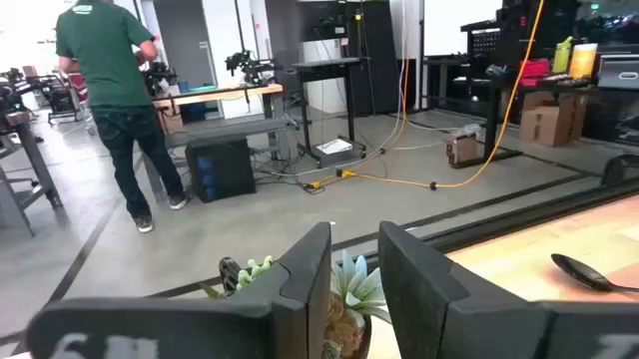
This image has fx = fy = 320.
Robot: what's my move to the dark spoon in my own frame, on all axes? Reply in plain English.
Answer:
Estimate: 9.8 inches to the right, 5.4 inches down and 6.4 inches forward.
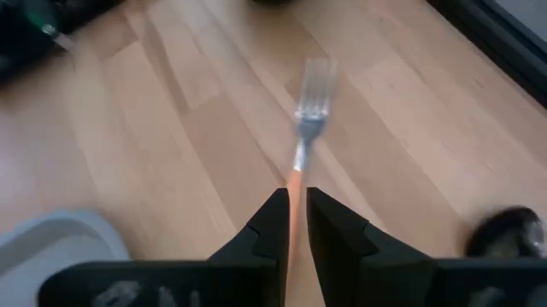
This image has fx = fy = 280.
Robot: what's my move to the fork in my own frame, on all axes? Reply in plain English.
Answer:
Estimate: 1.2 inches to the right, 1.5 inches up and 6.3 inches forward.
